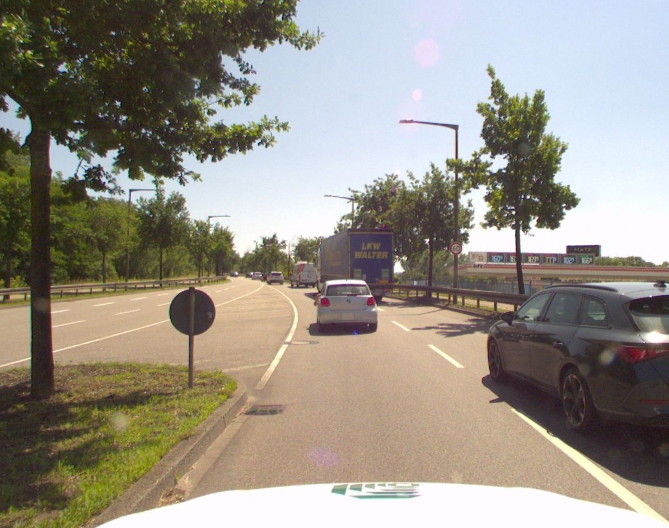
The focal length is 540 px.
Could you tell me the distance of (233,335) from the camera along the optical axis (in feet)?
48.1

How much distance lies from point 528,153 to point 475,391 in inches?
461

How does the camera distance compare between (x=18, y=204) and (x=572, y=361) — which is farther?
(x=18, y=204)

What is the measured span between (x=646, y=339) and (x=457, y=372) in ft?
14.5

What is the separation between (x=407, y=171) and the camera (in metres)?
30.8

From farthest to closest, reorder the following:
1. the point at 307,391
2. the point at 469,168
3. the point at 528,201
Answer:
the point at 469,168 → the point at 528,201 → the point at 307,391

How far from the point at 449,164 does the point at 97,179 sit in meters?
13.6

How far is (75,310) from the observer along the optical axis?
87.3 feet

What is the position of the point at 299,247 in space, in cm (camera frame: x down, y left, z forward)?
(-231, 472, 7921)

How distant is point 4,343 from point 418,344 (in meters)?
10.3

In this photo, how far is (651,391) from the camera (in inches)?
161

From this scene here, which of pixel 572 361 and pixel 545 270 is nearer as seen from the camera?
pixel 572 361

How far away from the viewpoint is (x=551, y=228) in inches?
680

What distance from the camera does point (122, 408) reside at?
20.1ft

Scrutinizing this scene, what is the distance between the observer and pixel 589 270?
4822 centimetres

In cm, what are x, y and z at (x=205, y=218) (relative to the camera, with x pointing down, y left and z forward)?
(-524, 1506, 6605)

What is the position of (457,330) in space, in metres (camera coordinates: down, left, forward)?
(1.82, -3.41, 14.67)

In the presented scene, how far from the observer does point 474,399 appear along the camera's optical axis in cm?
671

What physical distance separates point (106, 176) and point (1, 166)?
4.35 feet

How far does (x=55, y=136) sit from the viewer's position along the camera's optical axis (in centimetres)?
555

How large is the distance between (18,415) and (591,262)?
167ft

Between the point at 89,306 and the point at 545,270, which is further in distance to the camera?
the point at 545,270

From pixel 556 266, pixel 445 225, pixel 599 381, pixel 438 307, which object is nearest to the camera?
pixel 599 381
